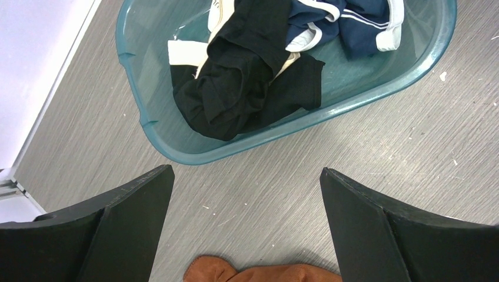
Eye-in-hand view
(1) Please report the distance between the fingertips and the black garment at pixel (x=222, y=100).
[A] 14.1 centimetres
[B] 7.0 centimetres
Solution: A
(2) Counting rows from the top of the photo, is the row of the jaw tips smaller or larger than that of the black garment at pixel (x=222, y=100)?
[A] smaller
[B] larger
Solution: B
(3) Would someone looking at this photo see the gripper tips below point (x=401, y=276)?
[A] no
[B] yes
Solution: A
